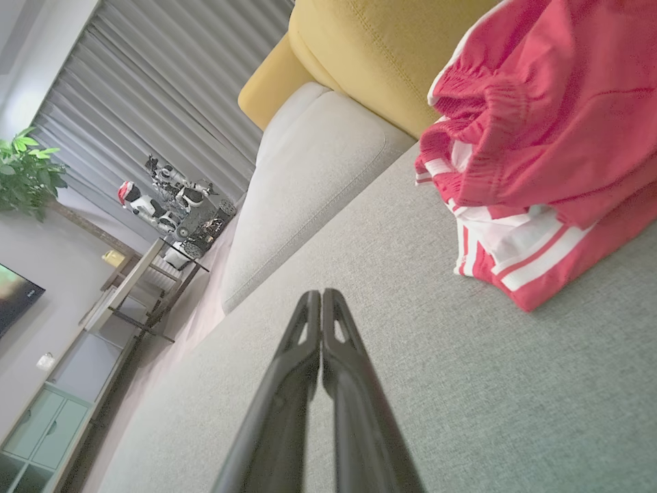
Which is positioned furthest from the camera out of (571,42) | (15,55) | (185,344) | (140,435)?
(15,55)

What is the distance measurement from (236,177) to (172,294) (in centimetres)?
147.8

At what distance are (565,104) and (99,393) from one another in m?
2.77

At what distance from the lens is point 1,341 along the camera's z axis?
2.13 meters

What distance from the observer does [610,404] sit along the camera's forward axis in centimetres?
13.6

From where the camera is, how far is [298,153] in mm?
978

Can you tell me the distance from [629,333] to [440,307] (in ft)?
0.32

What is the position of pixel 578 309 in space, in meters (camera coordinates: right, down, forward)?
(0.124, 0.031, 0.166)

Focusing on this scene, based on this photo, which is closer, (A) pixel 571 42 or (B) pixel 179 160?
(A) pixel 571 42

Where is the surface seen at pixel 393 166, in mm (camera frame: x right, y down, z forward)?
(84, -104, 453)

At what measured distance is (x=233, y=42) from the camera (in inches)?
130.65

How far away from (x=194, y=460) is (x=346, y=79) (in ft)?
3.03

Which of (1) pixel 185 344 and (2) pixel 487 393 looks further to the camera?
(1) pixel 185 344

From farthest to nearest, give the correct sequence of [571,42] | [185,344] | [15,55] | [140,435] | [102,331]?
[15,55] > [102,331] > [185,344] > [140,435] > [571,42]

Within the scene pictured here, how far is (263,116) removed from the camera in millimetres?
2872

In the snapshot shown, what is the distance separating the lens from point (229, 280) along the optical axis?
0.77 metres

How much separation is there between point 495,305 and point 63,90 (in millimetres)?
4420

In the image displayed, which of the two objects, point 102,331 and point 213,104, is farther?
point 213,104

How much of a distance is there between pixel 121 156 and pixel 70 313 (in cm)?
181.2

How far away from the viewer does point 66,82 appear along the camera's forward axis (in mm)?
3276

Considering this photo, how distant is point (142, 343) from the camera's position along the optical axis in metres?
2.89

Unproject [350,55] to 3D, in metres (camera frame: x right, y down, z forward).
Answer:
(0.040, -0.348, 0.641)

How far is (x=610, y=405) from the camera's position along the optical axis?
0.14 metres
